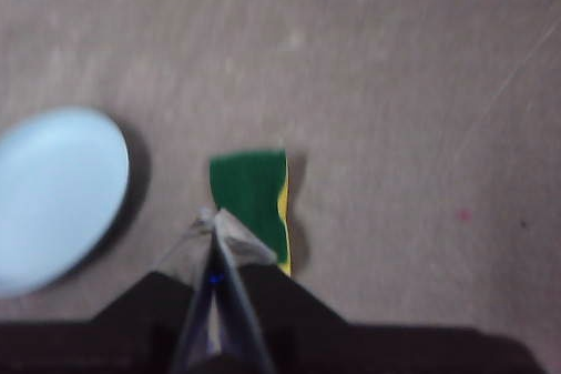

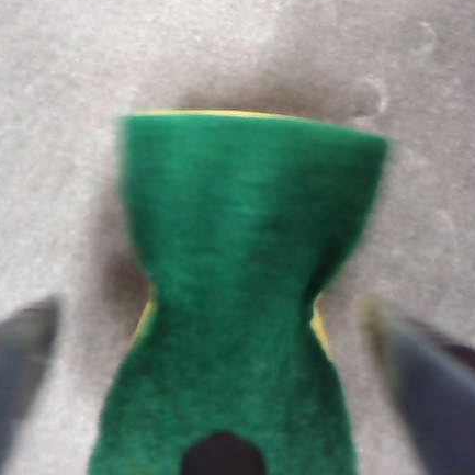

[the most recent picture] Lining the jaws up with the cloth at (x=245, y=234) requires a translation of 0.7cm right and 2.5cm up.
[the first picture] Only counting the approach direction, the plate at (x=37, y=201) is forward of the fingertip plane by 33.1cm.
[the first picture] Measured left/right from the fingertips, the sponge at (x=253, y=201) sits 3.1cm right.
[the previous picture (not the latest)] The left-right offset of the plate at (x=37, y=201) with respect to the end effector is 17.9cm left.
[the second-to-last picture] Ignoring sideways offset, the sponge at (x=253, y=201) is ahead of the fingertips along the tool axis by 23.3cm.
